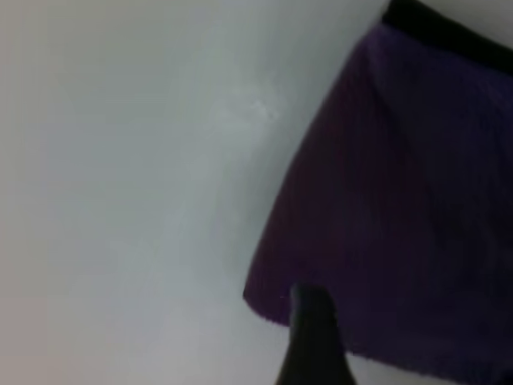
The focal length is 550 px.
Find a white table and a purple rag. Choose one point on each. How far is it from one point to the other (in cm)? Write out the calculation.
White table: pixel (95, 221), depth ≈ 22.8 cm
Purple rag: pixel (395, 203), depth ≈ 20.0 cm
Gap across the image ≈ 11.5 cm
Depth gap = 22.8 − 20.0 = 2.8 cm
Straight-line distance = √(gap across the image² + depth gap²) = √(11.5² + 2.8²) = 11.8 cm
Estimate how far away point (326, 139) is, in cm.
20.1
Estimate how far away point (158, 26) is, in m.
0.218
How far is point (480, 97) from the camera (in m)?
0.192
